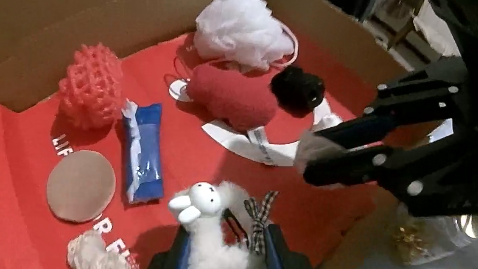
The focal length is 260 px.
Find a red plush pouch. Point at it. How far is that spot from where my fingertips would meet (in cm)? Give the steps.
Where the fingertips would meet: at (228, 232), depth ≈ 13.1 cm
Red plush pouch: at (233, 101), depth ≈ 17.9 cm
Ahead = object depth - fingertip depth = 17.9 - 13.1 = 4.8 cm
Right of the fingertips ≈ 0.3 cm
Down from the fingertips ≈ -7.9 cm
Straight-line distance = sqrt(ahead^2 + right^2 + down^2) = sqrt(4.8^2 + 0.3^2 + (-7.9)^2) = 9.2 cm
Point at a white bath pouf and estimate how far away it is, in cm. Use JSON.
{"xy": [243, 31], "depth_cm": 19.4}
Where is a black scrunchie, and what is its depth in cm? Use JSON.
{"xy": [297, 92], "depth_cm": 20.1}
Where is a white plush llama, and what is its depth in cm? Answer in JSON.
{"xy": [216, 245], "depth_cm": 11.5}
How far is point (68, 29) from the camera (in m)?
0.157
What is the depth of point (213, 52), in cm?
21.2
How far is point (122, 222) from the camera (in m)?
0.149
